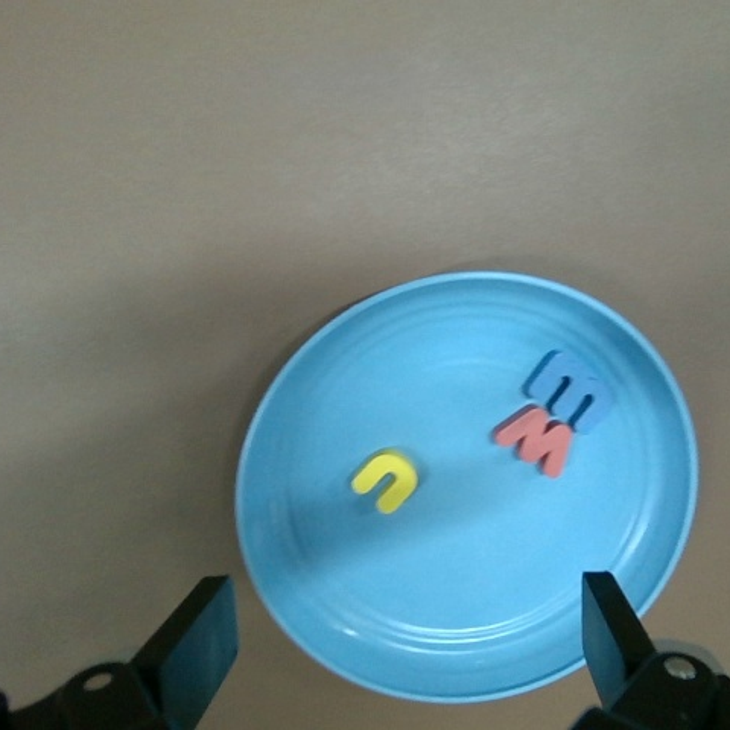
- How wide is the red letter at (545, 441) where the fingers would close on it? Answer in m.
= 0.020
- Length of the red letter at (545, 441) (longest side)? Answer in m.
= 0.031
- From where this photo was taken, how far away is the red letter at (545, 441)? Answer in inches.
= 10.3
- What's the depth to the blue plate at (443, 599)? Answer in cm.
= 27.7
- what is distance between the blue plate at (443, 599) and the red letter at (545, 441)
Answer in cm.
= 9.1
